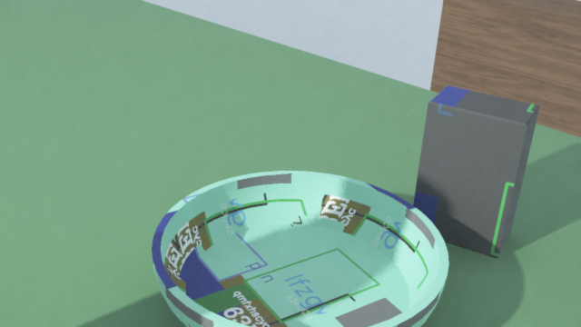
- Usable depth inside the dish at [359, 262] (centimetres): 2.1
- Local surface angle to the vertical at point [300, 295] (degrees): 90
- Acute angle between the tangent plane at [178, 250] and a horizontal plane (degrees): 62
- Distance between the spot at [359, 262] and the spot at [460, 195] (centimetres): 5.6
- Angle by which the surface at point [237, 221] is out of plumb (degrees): 37
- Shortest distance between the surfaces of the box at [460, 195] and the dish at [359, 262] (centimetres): 1.9
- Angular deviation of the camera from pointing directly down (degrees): 63
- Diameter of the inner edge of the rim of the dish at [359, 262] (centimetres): 10.7
